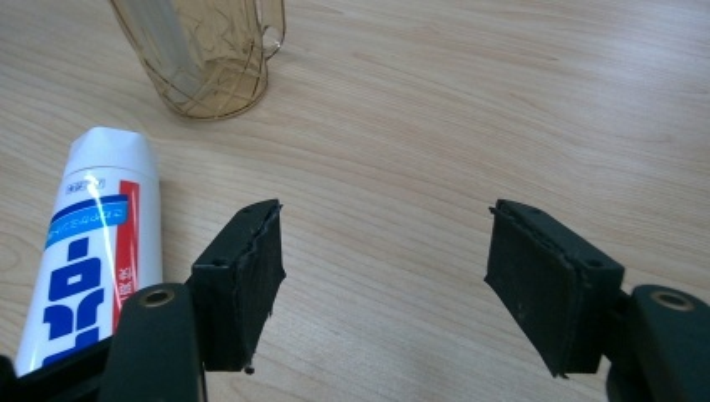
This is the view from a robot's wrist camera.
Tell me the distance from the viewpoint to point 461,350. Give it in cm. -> 14.7 centimetres
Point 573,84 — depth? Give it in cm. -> 25.3 centimetres
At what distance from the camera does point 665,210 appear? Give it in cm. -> 19.0 centimetres
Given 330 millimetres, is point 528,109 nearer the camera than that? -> yep
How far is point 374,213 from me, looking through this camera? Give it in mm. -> 187 millimetres
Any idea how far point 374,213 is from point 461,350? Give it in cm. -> 7.5 centimetres
